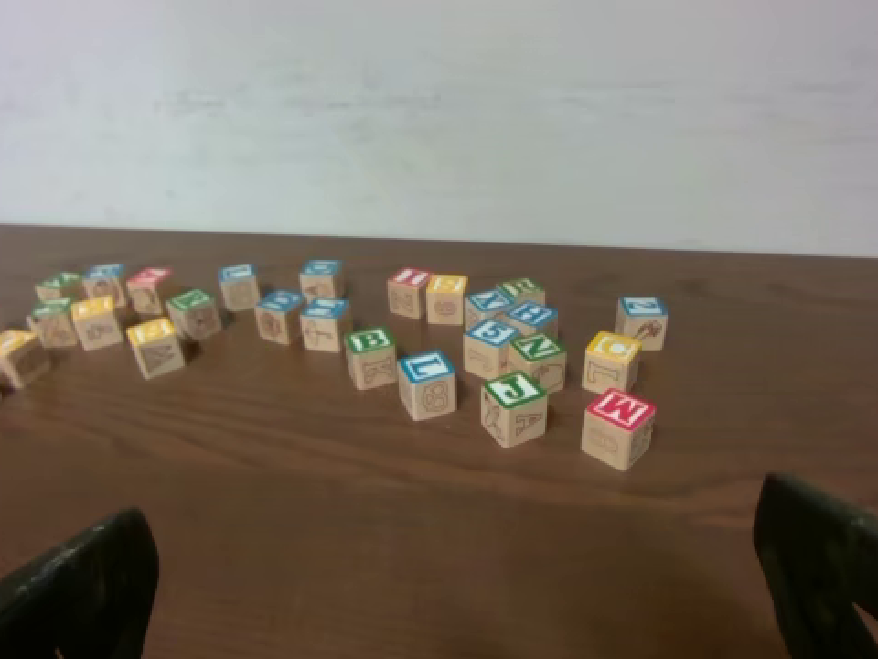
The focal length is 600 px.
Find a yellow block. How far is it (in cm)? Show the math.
Pixel: (613, 346)
Edges: (592, 342), (637, 353)
Apparent size = sqrt((637 - 592)**2 + (353 - 342)**2) = 46 px
Real size ~ 2.9 cm
Distance = focal length * real size / apparent size = 600 * 2.9 / 46 = 37.8 cm
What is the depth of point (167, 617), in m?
0.271
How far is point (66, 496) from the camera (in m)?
0.339
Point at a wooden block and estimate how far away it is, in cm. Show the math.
Pixel: (617, 418)
Edges: (601, 460), (633, 396)
Apparent size = sqrt((633 - 601)**2 + (460 - 396)**2) = 72 px
Real size ~ 4.1 cm
Distance = focal length * real size / apparent size = 600 * 4.1 / 72 = 34.2 cm
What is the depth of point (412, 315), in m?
0.495
